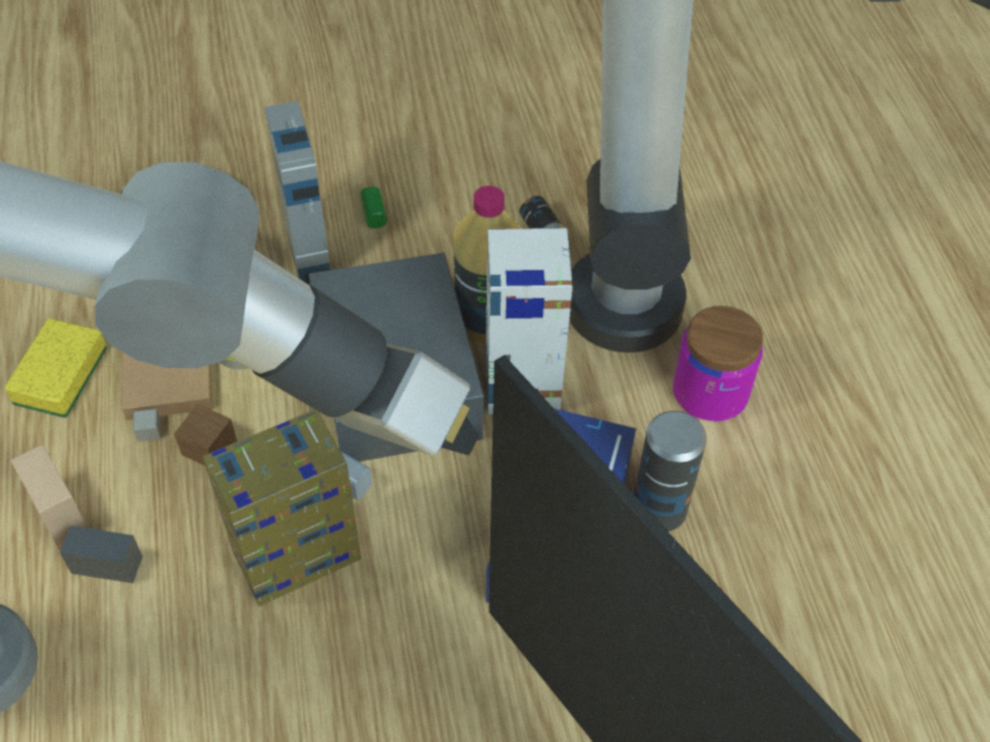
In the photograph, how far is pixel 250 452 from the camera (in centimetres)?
105.4

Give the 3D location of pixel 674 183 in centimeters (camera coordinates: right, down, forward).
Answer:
(16.7, -17.5, 118.8)

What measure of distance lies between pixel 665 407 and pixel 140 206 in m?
0.733

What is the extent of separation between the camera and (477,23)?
5.389 ft

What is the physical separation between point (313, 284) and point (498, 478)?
1.525ft

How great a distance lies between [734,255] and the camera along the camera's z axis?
141.4 centimetres

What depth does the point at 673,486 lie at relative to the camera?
1.134m

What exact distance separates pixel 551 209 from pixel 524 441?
2.126 ft

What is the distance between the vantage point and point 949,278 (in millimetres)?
1398

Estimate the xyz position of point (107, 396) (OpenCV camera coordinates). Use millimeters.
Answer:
(-391, 26, 1291)

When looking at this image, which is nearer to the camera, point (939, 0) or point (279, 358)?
point (279, 358)

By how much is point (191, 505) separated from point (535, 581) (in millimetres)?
429

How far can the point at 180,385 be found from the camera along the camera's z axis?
1274 millimetres

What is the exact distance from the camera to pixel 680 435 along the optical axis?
1.112m

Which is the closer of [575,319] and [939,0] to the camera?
[575,319]

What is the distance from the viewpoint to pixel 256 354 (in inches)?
27.63

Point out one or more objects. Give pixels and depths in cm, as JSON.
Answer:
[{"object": "box", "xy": [48, 493], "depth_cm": 114.0}]

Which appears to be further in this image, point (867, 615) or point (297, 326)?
point (867, 615)
